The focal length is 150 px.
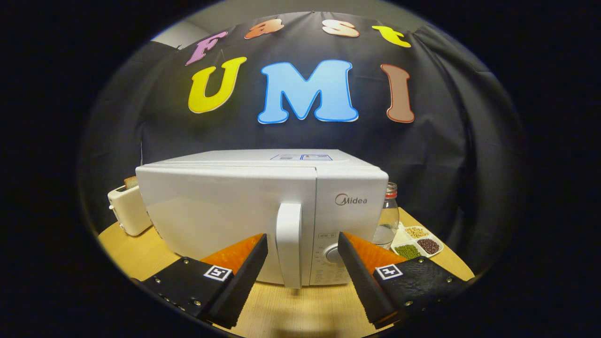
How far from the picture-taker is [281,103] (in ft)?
1.55

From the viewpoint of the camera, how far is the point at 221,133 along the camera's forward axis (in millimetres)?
510

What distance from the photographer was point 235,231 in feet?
0.46

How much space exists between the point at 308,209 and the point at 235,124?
519 millimetres

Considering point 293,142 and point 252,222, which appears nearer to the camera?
point 252,222

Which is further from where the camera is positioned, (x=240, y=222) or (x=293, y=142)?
(x=293, y=142)

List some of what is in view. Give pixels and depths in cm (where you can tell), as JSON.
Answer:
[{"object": "round dial", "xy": [332, 254], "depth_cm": 14.0}, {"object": "clear glass jar", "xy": [389, 218]}, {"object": "cream toaster", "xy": [127, 209]}, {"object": "tall white handle", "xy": [288, 244], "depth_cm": 11.3}, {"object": "microwave", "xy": [263, 211], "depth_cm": 13.1}, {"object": "white divided dish", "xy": [417, 242], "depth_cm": 26.0}]

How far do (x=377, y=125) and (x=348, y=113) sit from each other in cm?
11.1

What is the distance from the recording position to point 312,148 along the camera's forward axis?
50.1cm

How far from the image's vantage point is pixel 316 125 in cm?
48.1

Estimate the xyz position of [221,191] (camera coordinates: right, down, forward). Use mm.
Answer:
(-77, 18, 127)

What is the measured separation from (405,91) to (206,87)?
825 mm

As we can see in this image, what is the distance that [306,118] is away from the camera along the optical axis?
1.564 ft

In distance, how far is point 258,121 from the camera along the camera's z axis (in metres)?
0.50

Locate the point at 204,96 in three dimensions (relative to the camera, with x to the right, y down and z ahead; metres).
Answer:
(-0.436, -0.391, 0.470)

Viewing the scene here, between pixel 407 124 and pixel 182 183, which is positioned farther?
pixel 407 124

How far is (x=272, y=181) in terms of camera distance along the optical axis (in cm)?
12.1

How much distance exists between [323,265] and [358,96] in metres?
0.54
